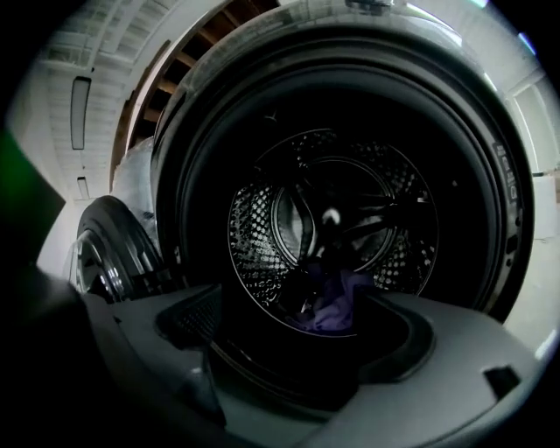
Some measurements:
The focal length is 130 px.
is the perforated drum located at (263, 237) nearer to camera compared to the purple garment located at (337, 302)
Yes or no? No
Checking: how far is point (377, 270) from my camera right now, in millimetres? ~430 mm
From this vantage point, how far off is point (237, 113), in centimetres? ~10.2 cm
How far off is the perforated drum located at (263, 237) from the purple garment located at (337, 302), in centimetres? ~37.4 cm
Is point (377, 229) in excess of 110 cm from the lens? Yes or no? No
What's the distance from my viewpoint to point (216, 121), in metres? ~0.111 m
